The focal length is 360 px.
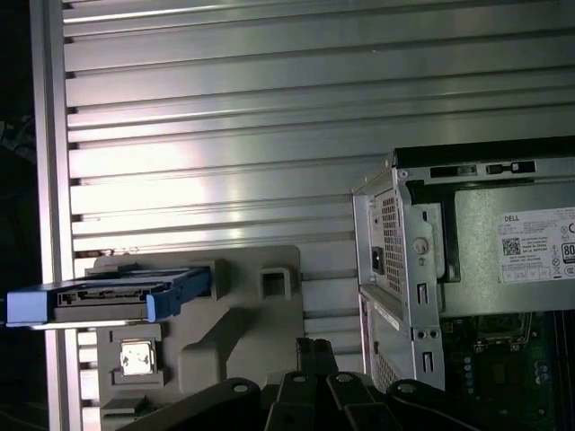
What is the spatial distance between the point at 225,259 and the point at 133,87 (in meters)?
0.21

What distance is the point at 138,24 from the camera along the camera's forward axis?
0.39m

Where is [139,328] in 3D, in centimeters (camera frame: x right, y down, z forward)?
(-15.0, 11.0, 36.0)

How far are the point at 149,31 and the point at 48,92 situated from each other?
131 millimetres

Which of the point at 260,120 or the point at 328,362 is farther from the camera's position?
the point at 260,120

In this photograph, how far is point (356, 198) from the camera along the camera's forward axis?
36.4cm

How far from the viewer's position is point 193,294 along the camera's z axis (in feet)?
0.94

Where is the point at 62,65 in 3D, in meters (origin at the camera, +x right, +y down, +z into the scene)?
(-0.249, -0.172, 0.389)

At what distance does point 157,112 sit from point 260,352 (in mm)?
279

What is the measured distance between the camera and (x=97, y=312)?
222 mm

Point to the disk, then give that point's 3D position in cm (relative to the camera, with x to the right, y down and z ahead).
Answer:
[109, 301], at (-11.2, 5.1, 22.1)

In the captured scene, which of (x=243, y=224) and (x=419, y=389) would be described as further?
(x=243, y=224)

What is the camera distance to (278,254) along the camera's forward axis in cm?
37.1

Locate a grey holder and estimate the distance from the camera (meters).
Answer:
[256,337], 0.367 meters

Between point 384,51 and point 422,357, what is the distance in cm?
31.8

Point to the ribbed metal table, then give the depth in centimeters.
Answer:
[225,90], 38.3 centimeters

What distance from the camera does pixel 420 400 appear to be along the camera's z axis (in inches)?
3.93

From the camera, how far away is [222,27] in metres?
0.39

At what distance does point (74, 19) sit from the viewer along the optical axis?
15.43 inches

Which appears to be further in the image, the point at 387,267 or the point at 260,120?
the point at 260,120
